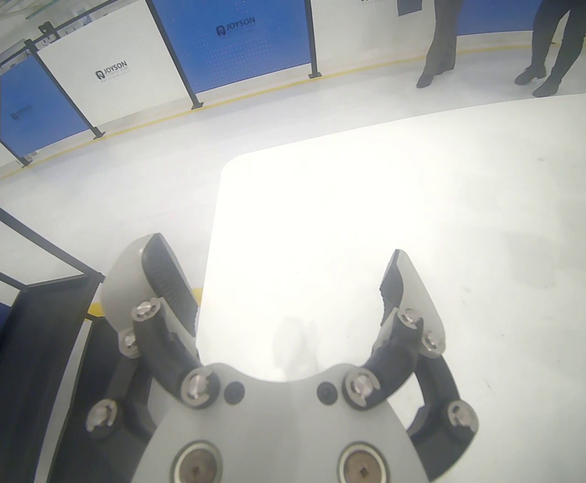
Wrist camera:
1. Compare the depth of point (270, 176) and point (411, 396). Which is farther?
point (270, 176)
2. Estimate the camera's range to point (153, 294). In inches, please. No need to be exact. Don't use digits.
three inches
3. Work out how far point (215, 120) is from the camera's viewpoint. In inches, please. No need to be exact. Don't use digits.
ninety-two inches
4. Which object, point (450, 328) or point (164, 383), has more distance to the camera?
point (450, 328)
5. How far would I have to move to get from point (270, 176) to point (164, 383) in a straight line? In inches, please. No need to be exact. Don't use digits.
fifteen inches
